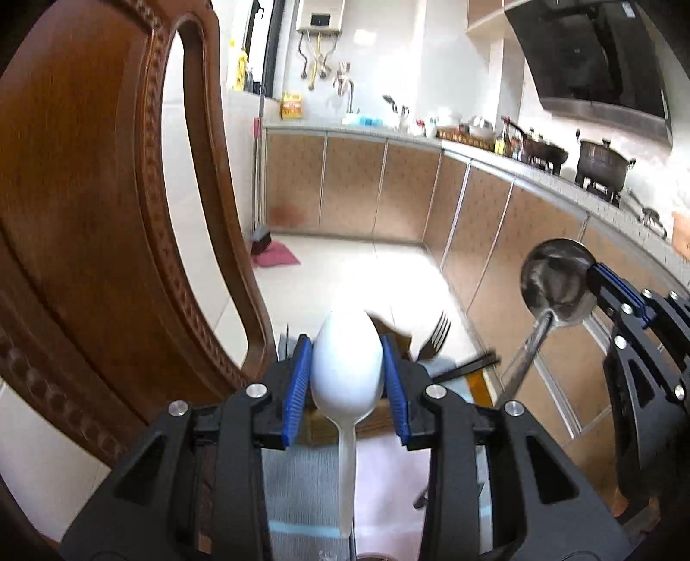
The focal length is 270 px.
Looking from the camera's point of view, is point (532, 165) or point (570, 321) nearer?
point (570, 321)

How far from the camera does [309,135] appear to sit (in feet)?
4.771

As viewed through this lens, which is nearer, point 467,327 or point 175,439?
point 175,439

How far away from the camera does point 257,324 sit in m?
0.341

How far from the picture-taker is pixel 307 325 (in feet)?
3.691

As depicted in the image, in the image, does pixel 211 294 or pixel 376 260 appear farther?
pixel 376 260

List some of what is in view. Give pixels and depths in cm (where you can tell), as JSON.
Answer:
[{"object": "white spoon", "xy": [347, 367], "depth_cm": 10.2}, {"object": "blurred fork", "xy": [436, 339]}, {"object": "steel spoon", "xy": [556, 281], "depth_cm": 13.9}]

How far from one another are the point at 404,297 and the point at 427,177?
822mm

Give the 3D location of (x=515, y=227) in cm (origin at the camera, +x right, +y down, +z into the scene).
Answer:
(64.0, -17.9, 84.6)

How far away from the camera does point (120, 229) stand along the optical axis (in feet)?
0.384

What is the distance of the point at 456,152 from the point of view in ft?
4.297

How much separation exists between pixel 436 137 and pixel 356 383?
1769 millimetres

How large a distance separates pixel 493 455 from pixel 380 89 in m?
2.110

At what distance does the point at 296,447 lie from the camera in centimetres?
31.7

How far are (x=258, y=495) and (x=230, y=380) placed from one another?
8.87 inches

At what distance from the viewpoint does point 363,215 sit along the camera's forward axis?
176.4cm

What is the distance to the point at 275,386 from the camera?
0.081 meters

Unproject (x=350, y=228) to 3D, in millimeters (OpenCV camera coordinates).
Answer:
(30, -317, 1814)
